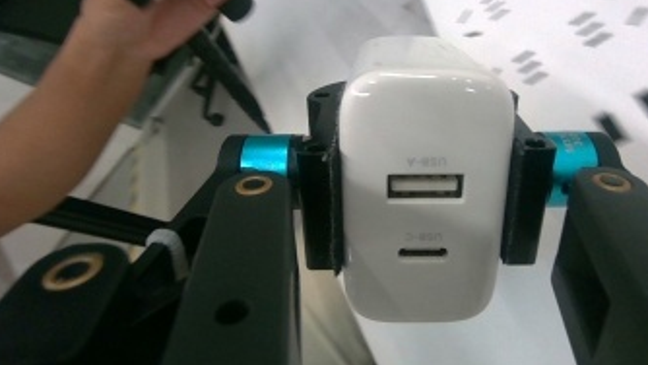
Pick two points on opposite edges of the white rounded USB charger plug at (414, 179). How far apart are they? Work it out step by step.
Physical span ≈ 3.3 cm
Edge pixels: (342, 179), (505, 179)
Span in pixels = 505 − 342 = 163 px
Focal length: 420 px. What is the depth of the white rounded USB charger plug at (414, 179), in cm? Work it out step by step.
Distance = focal length × physical span ÷ span in pixels = 420 × 3.3 ÷ 163 = 8.5 cm
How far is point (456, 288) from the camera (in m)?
0.092
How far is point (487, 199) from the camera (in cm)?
8.6
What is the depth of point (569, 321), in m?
0.075
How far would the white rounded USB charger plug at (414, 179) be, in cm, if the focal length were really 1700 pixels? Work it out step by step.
Distance = focal length × physical span ÷ span in pixels = 1700 × 3.3 ÷ 163 = 34.4 cm
